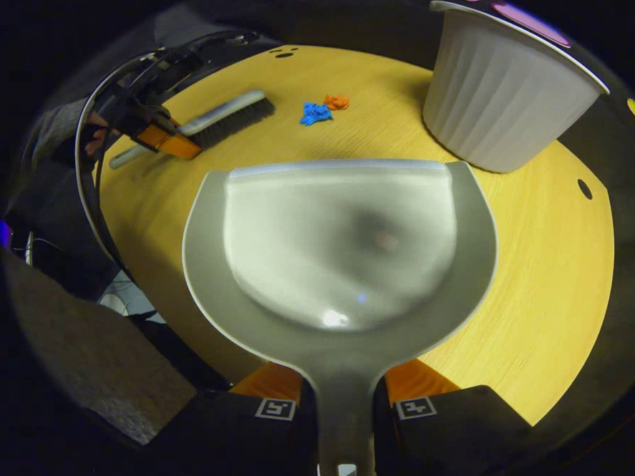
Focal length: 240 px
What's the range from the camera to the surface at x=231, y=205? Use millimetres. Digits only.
175
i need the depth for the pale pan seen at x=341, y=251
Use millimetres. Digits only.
155
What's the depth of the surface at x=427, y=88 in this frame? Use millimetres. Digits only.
331
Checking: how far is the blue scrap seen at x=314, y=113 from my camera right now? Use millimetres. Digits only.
293
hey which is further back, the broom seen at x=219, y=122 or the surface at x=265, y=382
broom seen at x=219, y=122
